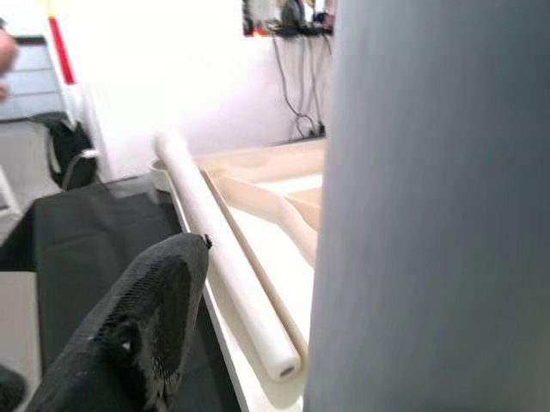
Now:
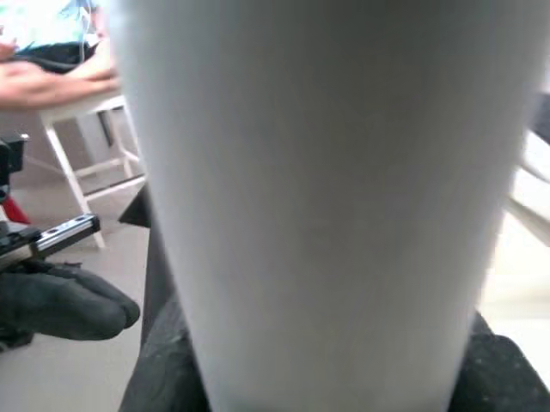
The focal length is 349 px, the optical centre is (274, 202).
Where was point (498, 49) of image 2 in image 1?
out of view
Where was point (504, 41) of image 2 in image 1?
out of view
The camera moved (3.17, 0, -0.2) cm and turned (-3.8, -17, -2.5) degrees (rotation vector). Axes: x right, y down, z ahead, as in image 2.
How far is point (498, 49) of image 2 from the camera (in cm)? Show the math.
Same point in image 1: out of view, so can't triangulate
Depth ~ 3.9 cm
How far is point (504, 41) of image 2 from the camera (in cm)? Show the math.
Same point in image 1: out of view, so can't triangulate
Depth ~ 3.9 cm
